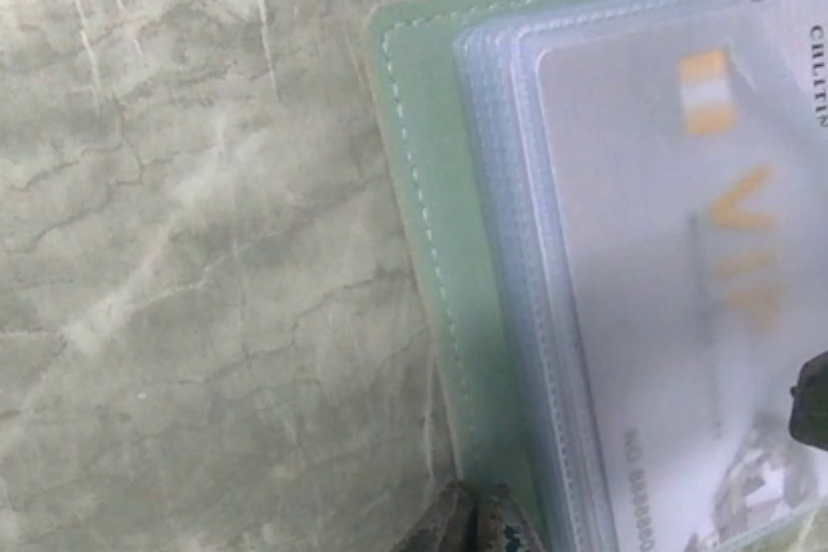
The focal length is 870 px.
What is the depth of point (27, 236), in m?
0.119
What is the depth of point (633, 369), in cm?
13.7
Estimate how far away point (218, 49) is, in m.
0.120
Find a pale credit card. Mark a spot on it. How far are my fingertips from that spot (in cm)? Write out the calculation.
Where the fingertips would meet: pixel (477, 498), depth ≈ 14.9 cm
Pale credit card: pixel (696, 103), depth ≈ 12.4 cm
Forward = object depth - fingertip depth = 12.4 - 14.9 = -2.5 cm
Right of the fingertips ≈ 3.2 cm
Down from the fingertips ≈ -5.9 cm
Total distance = √(forward² + right² + down²) = √((-2.5)² + 3.2² + (-5.9)²) = 7.2 cm
